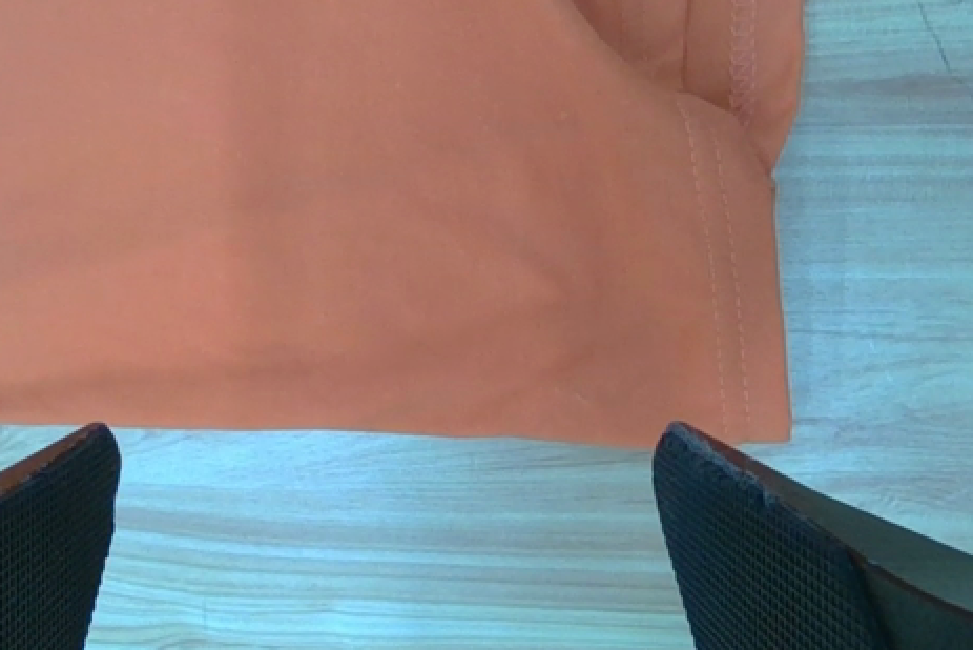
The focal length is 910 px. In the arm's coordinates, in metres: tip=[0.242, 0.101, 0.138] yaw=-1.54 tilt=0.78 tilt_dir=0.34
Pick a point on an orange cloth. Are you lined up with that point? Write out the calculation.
Orange cloth: at (215, 129)
Spot straight below the gripper: (521, 325)
Gap right in the image: about -0.100 m
Gap up in the image: about 0.060 m
Image right, in the arm's axes = (cos(yaw), sin(yaw)) = (cos(-1.54), sin(-1.54)) = (0.031, -1.000)
Image up, in the arm's axes = (-sin(yaw), cos(yaw)) = (1.000, 0.031)
Move = gap right * image right + gap up * image up = -0.100 * (0.031, -1.000) + 0.060 * (1.000, 0.031) = (0.057, 0.102) m
Target = tip + move = (0.242, 0.101) + (0.057, 0.102) = (0.299, 0.203) m
Length of the move = sqrt(0.057^2 + 0.102^2) = 0.117 m
Lined up (within 0.02 m)? 0.117 >= 0.02, so no
